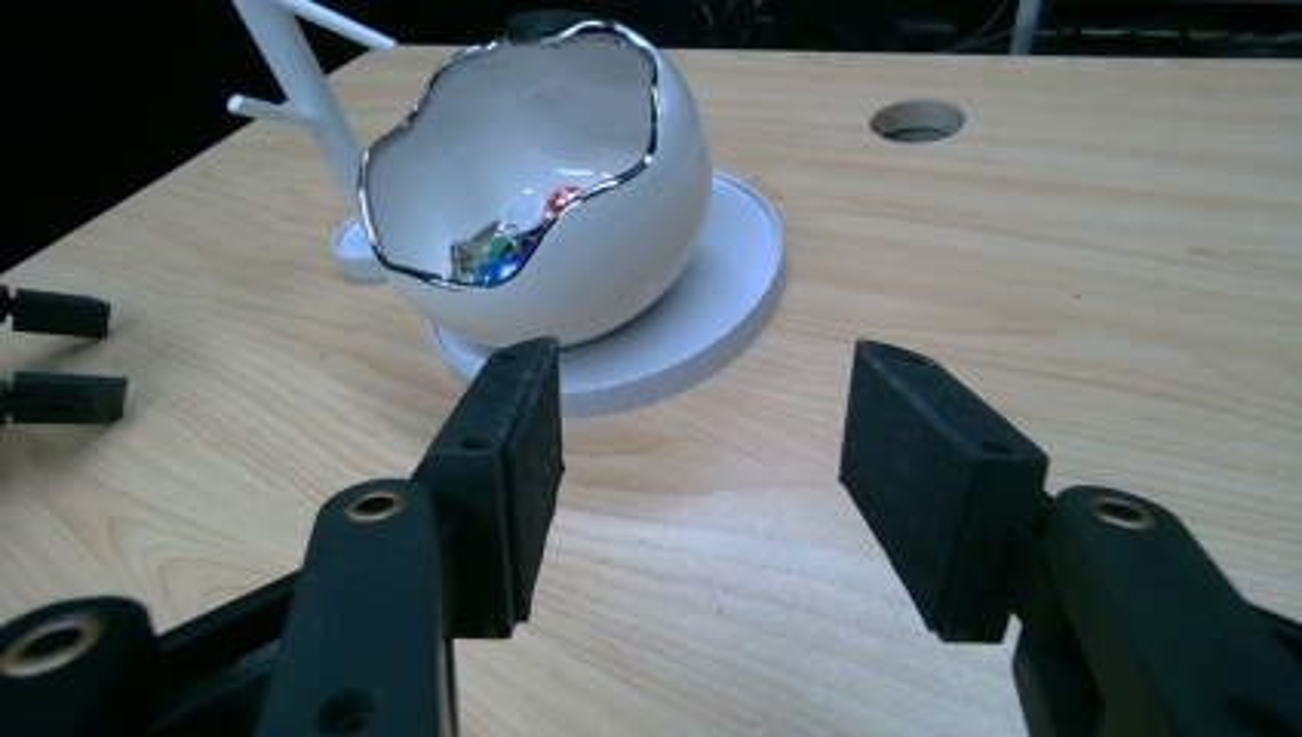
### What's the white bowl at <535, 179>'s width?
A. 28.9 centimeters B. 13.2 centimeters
B

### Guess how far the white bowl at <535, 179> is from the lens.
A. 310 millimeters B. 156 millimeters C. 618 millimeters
A

